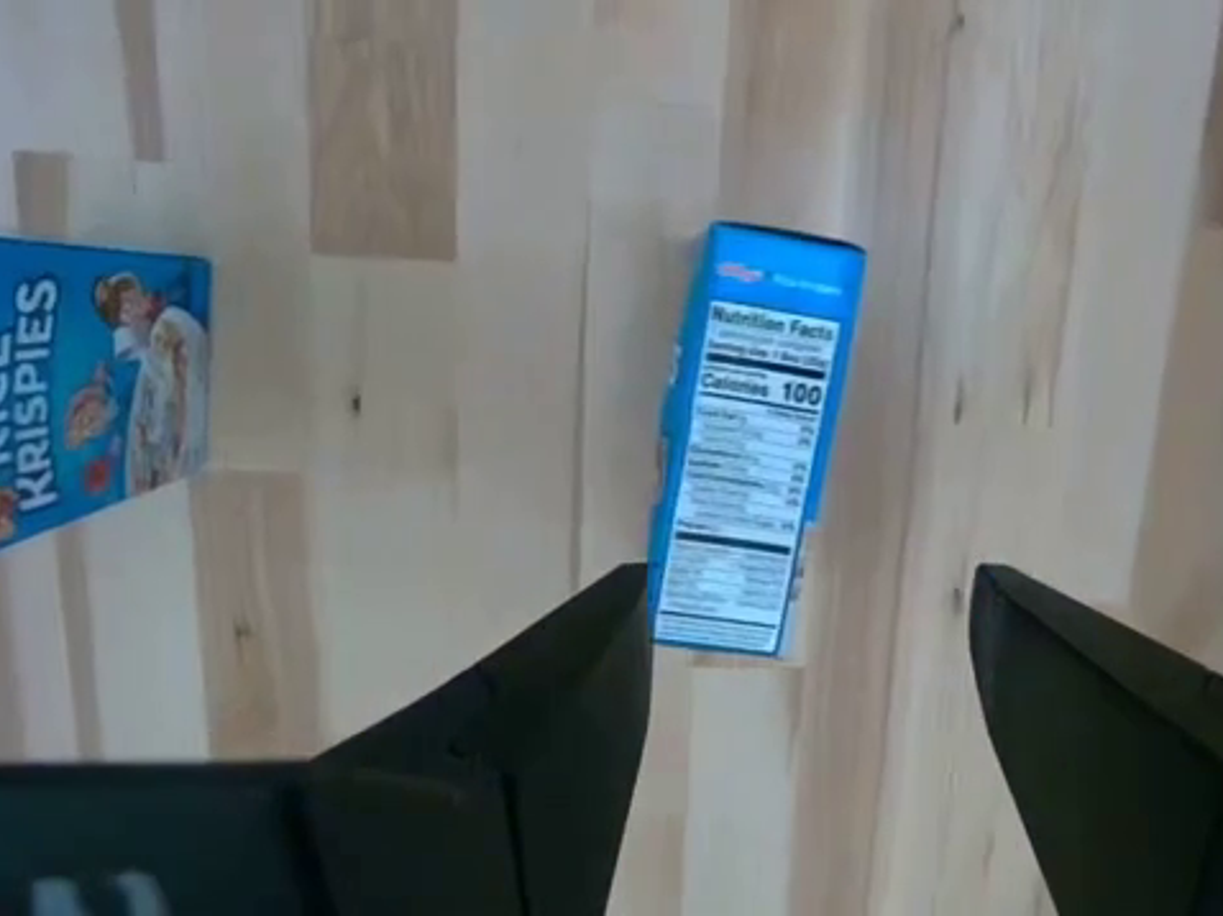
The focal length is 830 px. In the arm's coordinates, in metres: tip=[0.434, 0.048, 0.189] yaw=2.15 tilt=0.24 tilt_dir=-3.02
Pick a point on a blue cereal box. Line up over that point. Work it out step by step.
Blue cereal box: pixel (743, 548)
Spot straight below the gripper: (727, 459)
Offset right in the picture ~ 0.005 m
Offset up in the picture ~ -0.027 m
Picture right, in the arm's axes = (cos(yaw), sin(yaw)) = (cos(2.15), sin(2.15)) = (-0.547, 0.837)
Picture up, in the arm's axes = (-sin(yaw), cos(yaw)) = (-0.837, -0.547)
Move = offset right * picture right + offset up * picture up = 0.005 * (-0.547, 0.837) + (-0.027) * (-0.837, -0.547) = (0.020, 0.019) m
New position = tip + move = (0.434, 0.048) + (0.020, 0.019) = (0.454, 0.067) m
Length of the move = sqrt(0.020**2 + 0.019**2) = 0.028 m
Lined up already (within 0.02 m)? 0.028 >= 0.02, so no
